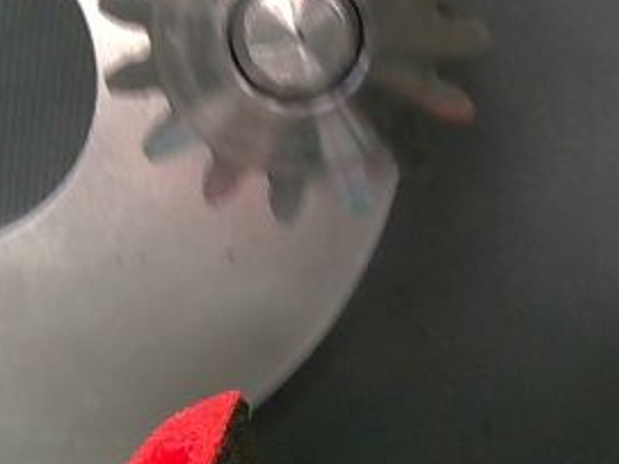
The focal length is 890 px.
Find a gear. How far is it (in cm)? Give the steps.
Pixel: (272, 62)
Edges: (150, 54), (483, 51)
Size in the image = √((483 − 150)² + (54 − 51)²) = 333 px
Real size ≈ 4.8 cm
Distance = focal length × real size / size in the image = 890 × 4.8 / 333 = 12.8 cm
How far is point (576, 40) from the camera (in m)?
0.14
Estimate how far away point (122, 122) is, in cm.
12.8
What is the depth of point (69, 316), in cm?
13.5
